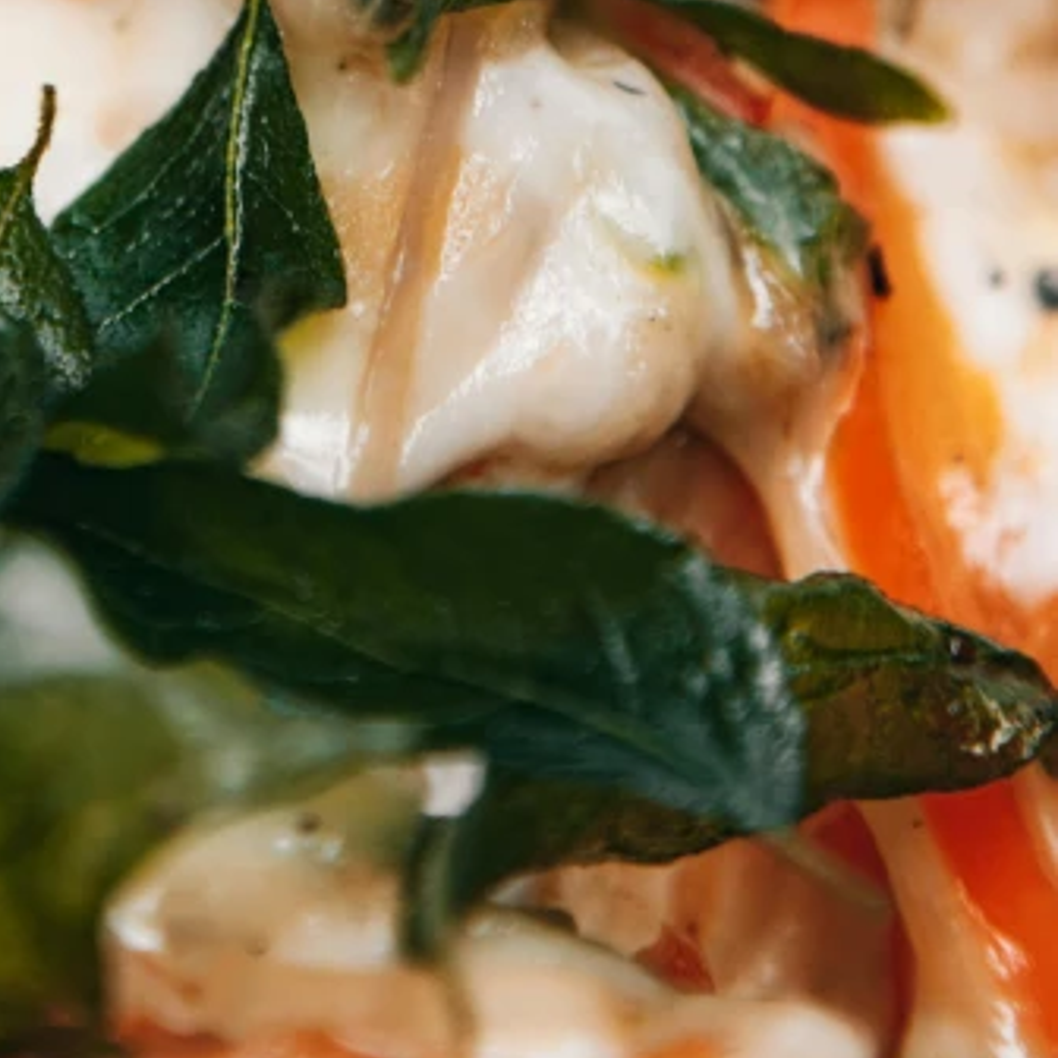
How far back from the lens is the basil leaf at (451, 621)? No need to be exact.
About 0.15 meters.
